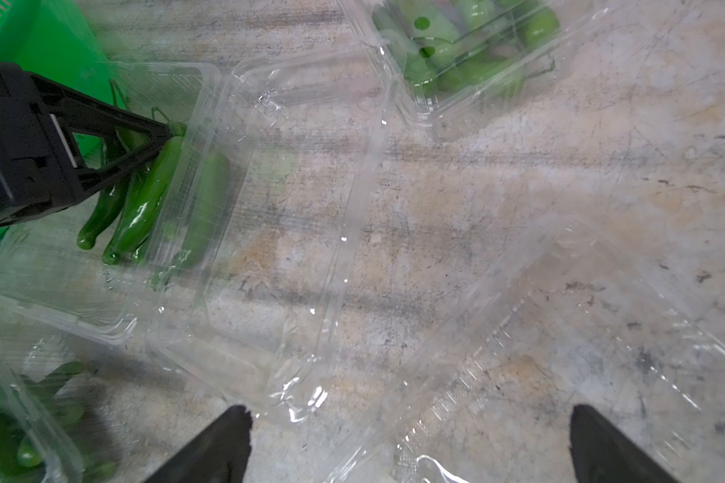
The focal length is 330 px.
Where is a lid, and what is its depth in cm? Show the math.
Pixel: (251, 266)
Edges: (221, 391), (305, 53)
Apparent size = √((305 − 221)² + (391 − 53)²) = 348 px
Actual size ≈ 25.3 cm
Depth = focal length × actual size ÷ apparent size = 330 × 25.3 ÷ 348 = 24.0 cm
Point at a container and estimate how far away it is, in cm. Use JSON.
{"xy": [571, 329], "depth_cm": 18.4}
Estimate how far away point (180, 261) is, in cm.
25.6
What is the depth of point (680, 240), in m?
0.183
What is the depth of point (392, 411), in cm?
19.5
